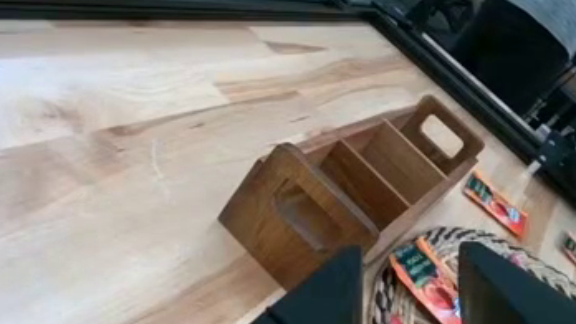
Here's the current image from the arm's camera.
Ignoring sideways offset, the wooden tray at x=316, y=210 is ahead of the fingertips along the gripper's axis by 16.1 cm.
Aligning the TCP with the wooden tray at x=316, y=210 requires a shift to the left.
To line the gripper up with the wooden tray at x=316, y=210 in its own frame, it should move 3.6 cm to the left and 5.6 cm down.
